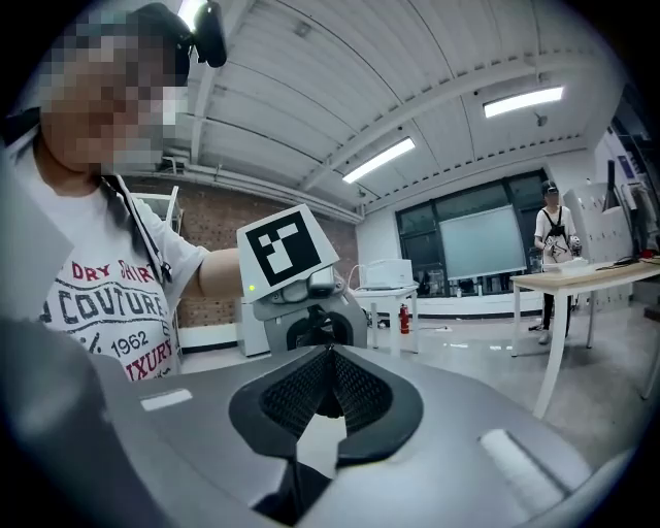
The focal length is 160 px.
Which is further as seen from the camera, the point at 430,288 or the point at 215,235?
the point at 430,288

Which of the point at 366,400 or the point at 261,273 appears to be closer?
the point at 366,400

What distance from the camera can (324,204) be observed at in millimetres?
3138

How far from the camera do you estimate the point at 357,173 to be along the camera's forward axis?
2212 millimetres

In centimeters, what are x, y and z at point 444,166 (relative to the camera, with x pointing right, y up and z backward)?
(211.9, 186.6, -221.3)

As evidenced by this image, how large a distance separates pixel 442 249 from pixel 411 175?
162.1 cm

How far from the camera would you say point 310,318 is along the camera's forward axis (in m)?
0.160

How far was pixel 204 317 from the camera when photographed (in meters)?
1.795

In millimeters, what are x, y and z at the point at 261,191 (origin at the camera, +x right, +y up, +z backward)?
(-1168, 1275, -2350)

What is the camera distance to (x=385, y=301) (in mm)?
1045

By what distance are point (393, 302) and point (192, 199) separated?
2.917m

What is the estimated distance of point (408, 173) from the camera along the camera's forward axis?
8.422 ft

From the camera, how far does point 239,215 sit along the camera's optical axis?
2274 mm

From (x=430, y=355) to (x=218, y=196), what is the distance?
3.544 metres

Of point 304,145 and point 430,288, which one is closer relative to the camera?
point 304,145

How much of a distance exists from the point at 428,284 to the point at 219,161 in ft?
14.970

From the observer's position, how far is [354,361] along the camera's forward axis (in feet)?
0.270
